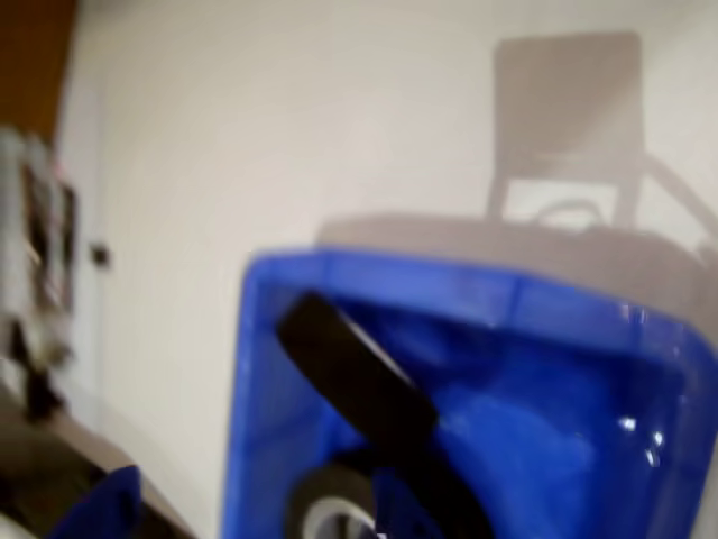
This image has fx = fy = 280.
- What distance is the point at (627, 175) from the camera at? Round it. Say it as you would aloud.
- Thirteen centimetres
- What depth does the camera see the point at (605, 44) at? Round it. Say it as you would aloud.
- Thirteen centimetres
- How far from the camera would you say the point at (549, 55) is? Round it. Say it as you would aloud.
- Fourteen centimetres
